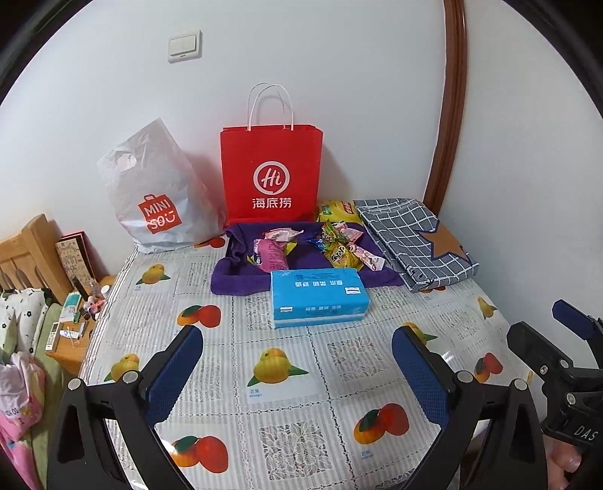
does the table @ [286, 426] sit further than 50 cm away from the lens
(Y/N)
N
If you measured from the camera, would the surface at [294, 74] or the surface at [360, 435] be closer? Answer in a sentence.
Comparing the surface at [294, 74] and the surface at [360, 435], the smaller distance from the camera belongs to the surface at [360, 435].
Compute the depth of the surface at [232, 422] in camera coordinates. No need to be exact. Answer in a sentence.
The surface at [232, 422] appears at a camera distance of 24 cm.
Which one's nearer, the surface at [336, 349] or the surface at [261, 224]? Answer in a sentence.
Checking the surface at [336, 349] against the surface at [261, 224], the one with less depth is the surface at [336, 349].
